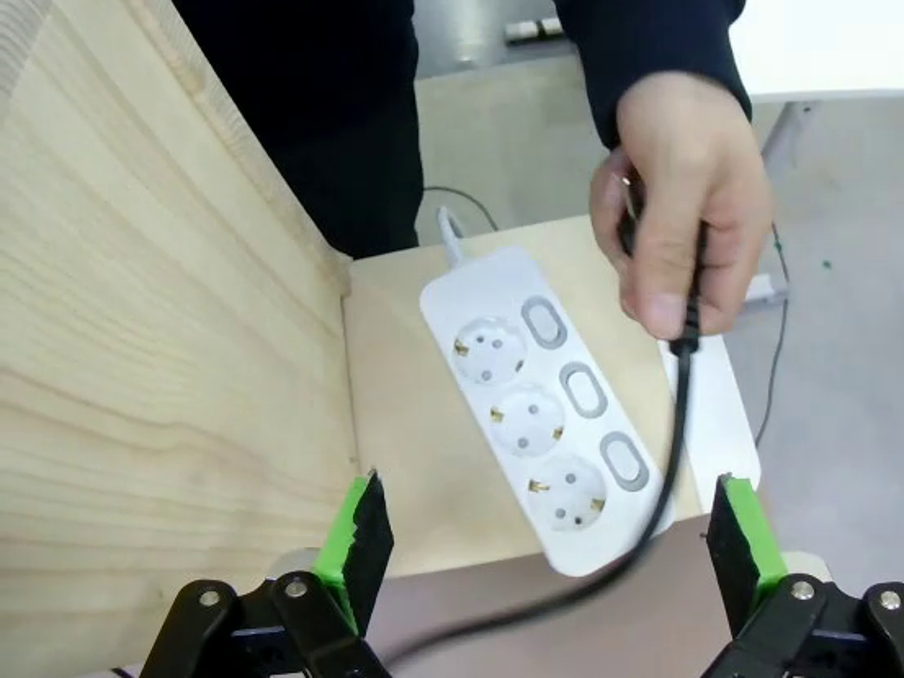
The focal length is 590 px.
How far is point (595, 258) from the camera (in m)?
0.370
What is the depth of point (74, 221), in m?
0.111
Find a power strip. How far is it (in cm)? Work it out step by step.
Location: (579, 468)
Endpoints: (469, 259), (624, 553)
Size in the image = √((624 − 469)² + (553 − 259)²) = 332 px
Real size ≈ 17.6 cm
Distance = focal length × real size ÷ size in the image = 590 × 17.6 ÷ 332 = 31.3 cm
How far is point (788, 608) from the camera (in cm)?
8.3
